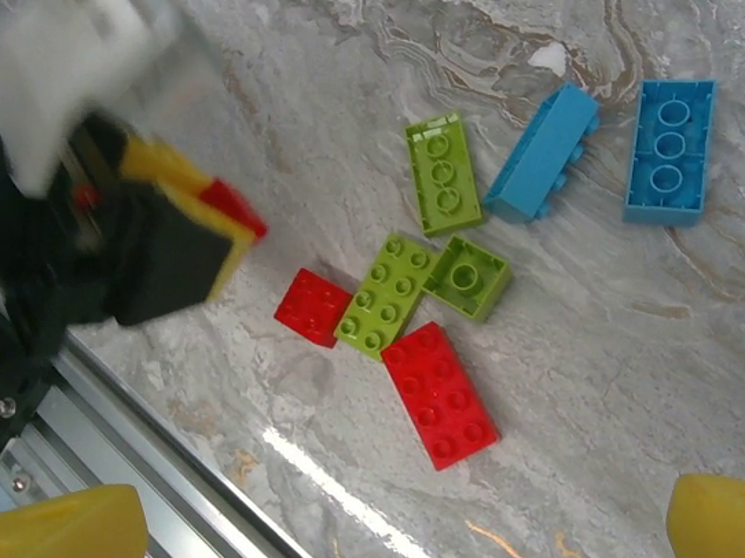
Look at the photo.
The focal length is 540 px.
1. Judging by the image, how wide do you think the glossy red brick at column 455, row 426 is?
3.1 cm
2. what length is the glossy red brick at column 455, row 426
6.3 cm
3. Along its longest axis, how long is the blue brick at column 675, row 113?
6.6 cm
